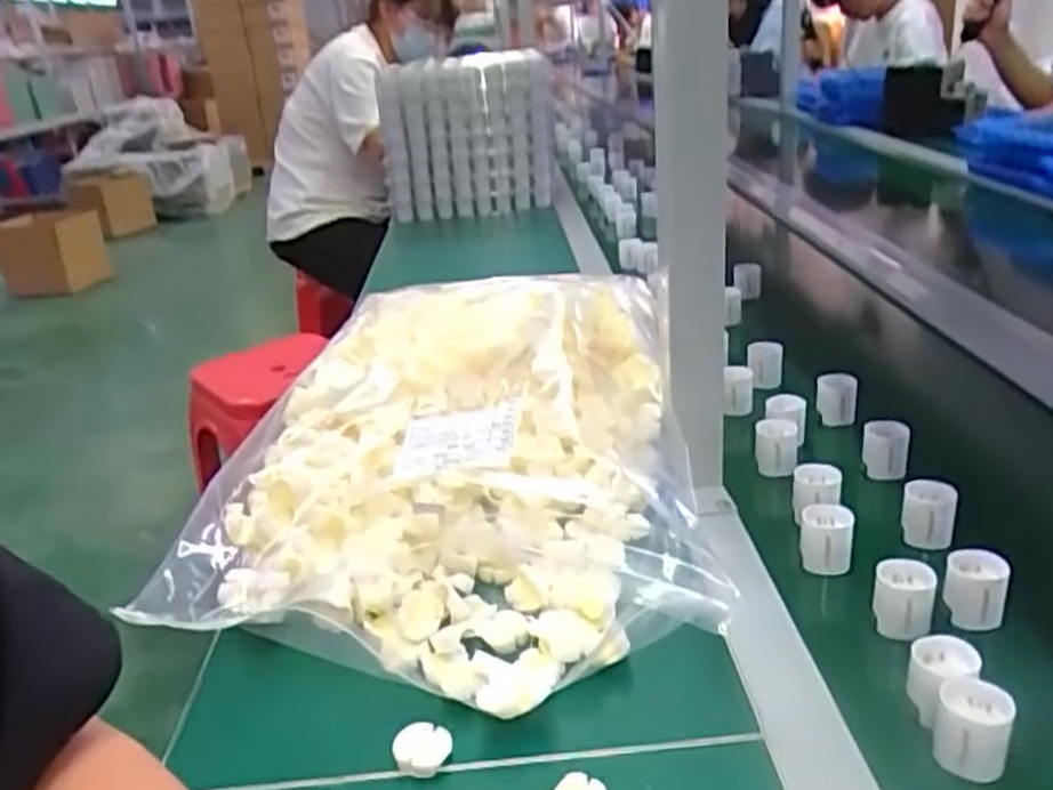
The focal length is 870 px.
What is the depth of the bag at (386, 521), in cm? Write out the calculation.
Opposite edges: (114, 610), (732, 610)
True size ≈ 41.6 cm
Apparent size = 732 − 114 = 618 px
Depth = focal length × true size / apparent size = 870 × 41.6 / 618 = 58.6 cm
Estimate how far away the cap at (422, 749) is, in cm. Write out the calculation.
Opposite edges: (391, 748), (452, 748)
True size ≈ 2.9 cm
Apparent size = 452 − 391 = 61 px
Depth = focal length × true size / apparent size = 870 × 2.9 / 61 = 41.4 cm
